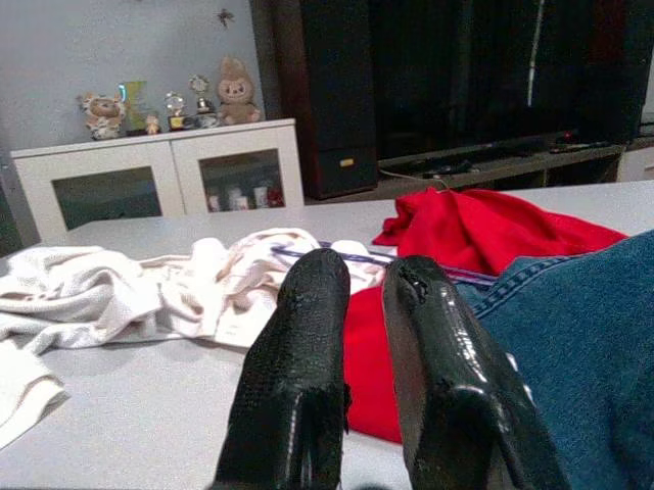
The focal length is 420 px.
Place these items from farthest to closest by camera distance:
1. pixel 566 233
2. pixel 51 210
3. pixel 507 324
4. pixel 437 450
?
pixel 51 210 → pixel 566 233 → pixel 507 324 → pixel 437 450

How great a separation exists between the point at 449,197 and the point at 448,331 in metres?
0.57

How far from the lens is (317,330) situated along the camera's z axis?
0.07 meters

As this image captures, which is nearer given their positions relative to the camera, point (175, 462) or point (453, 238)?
point (175, 462)

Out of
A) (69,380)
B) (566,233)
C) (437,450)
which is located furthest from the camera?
(566,233)

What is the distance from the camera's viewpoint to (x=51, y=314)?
0.39 meters

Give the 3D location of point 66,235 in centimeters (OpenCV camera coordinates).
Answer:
(-58.4, -1.7, 90.7)

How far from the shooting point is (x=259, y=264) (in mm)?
391

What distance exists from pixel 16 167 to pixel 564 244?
124.8 cm

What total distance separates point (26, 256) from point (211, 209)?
3.033 ft

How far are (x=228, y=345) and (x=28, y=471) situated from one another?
0.16m

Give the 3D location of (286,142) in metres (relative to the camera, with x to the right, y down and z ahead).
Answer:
(-0.144, -0.328, 1.345)

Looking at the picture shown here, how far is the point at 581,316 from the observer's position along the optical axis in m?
0.22

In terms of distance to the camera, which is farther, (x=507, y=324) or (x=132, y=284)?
(x=132, y=284)

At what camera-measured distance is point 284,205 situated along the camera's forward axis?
141.9 cm

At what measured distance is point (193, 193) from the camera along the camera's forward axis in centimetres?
126.6

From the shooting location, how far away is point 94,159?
1.13 m

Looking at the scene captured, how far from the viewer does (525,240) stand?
1.600ft

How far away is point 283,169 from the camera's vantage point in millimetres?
1367

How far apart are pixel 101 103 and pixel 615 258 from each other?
1.62 metres

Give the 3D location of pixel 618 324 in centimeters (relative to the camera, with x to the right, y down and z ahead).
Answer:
(14.2, 4.0, 20.2)

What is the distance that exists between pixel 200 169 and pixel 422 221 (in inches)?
36.07
